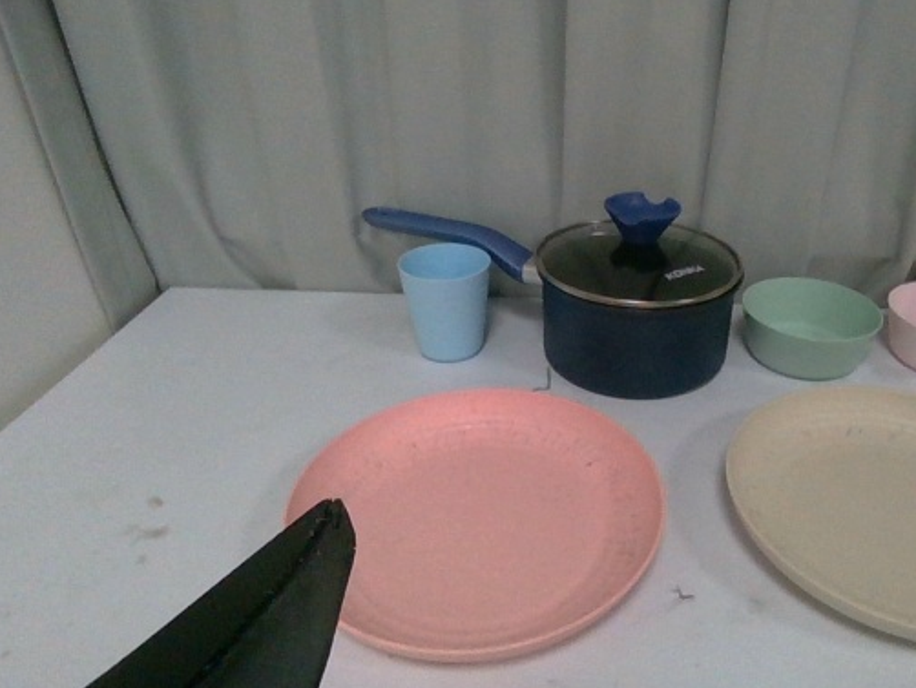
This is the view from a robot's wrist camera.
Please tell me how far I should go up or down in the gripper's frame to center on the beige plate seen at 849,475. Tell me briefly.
It's 25.1 cm down in the gripper's frame.
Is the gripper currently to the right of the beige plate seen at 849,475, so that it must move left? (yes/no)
no
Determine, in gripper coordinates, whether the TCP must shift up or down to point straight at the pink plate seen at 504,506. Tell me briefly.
It's down in the gripper's frame.
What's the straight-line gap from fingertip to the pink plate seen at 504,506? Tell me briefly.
37.8 cm away.
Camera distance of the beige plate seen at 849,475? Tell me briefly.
The depth is 49.7 cm.
